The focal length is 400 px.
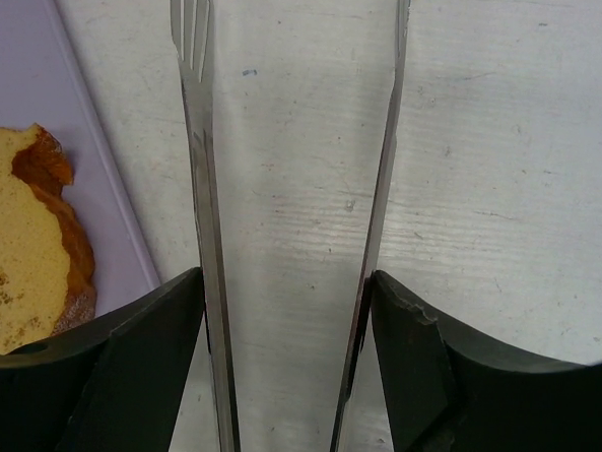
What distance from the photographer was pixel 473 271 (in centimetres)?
16.3

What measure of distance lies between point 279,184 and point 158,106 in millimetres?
71

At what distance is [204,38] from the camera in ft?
0.627

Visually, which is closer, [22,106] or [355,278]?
[355,278]

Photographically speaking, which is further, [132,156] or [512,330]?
[132,156]

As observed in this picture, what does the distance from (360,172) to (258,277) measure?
0.064 m

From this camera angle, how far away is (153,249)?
0.181 metres

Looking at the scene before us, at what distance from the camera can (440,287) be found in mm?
164

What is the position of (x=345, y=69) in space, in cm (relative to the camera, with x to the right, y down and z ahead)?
(2.0, -7.0, 18.0)

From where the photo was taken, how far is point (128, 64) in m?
0.194

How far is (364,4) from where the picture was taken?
18.3 centimetres

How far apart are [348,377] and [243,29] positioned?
16.5cm

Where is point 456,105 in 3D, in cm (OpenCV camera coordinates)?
(6.7, -5.2, 17.2)

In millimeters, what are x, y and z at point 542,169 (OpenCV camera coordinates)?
(101, -24, 164)

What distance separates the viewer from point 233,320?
0.173 metres

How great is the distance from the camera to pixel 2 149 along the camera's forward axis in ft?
0.545

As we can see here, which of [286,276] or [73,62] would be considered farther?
[73,62]

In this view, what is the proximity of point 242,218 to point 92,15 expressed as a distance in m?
0.130

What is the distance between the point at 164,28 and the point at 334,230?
0.128m

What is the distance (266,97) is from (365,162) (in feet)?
0.180

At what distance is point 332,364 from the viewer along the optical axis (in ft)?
0.544
